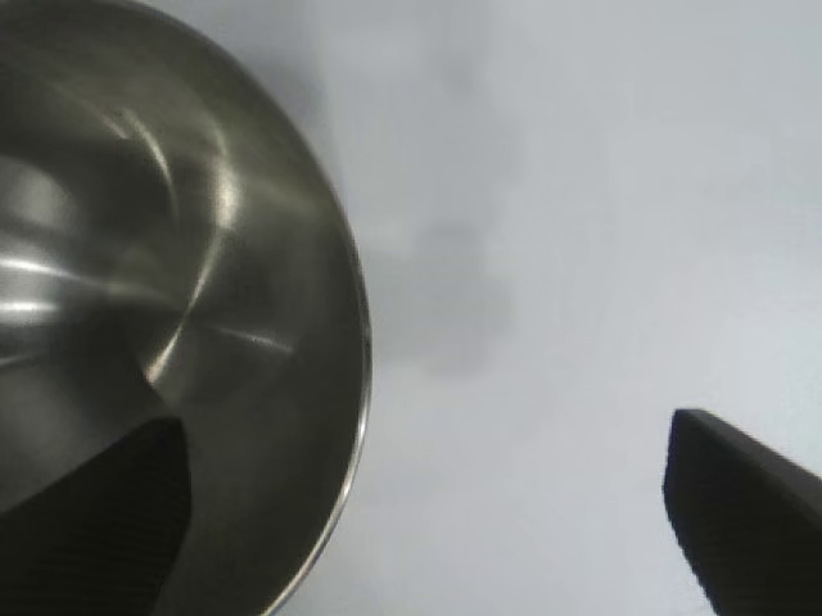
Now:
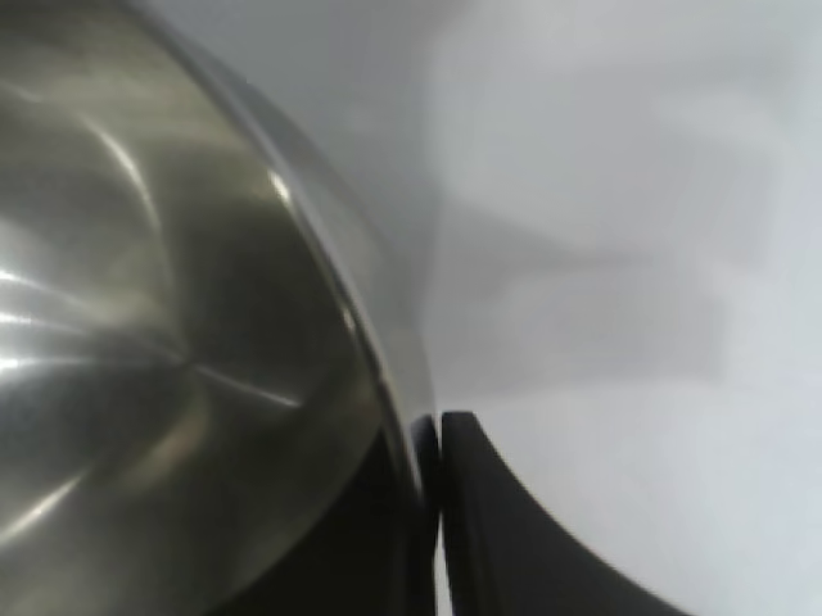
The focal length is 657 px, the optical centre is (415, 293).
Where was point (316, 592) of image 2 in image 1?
on the gripper
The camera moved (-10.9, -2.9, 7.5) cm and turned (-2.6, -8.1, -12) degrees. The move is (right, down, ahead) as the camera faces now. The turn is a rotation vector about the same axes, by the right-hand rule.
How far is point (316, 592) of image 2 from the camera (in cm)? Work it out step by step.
Match in image 1: it moves with the camera, so can't triangulate
Depth: about 6.7 cm
